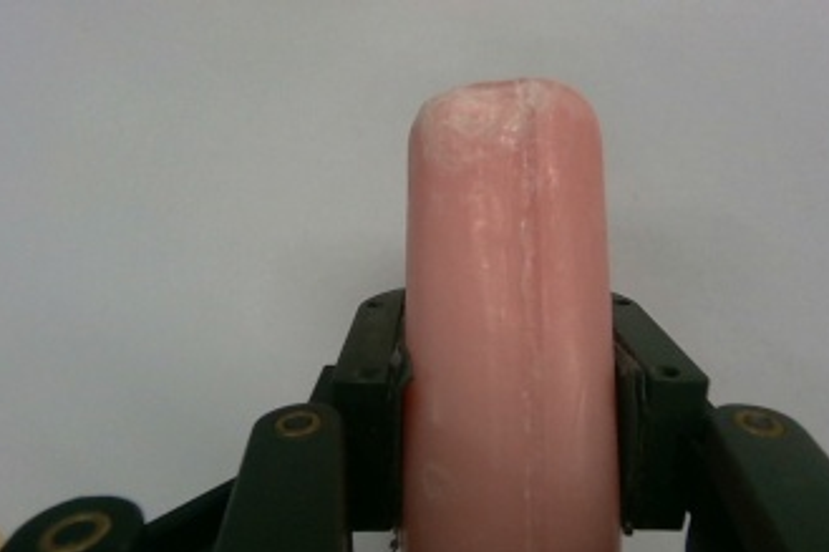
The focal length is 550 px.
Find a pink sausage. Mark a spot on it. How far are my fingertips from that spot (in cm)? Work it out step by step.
Where the fingertips would meet: at (490, 334), depth ~ 11.2 cm
Pink sausage: at (510, 533), depth ~ 7.2 cm
Forward = object depth - fingertip depth = 7.2 - 11.2 = -4.0 cm
Right of the fingertips ~ -0.1 cm
Down from the fingertips ~ 2.4 cm
Straight-line distance = sqrt(forward**2 + right**2 + down**2) = sqrt((-4.0)**2 + (-0.1)**2 + 2.4**2) = 4.7 cm
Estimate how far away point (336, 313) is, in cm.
16.1
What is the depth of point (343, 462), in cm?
6.4
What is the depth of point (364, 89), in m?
0.185
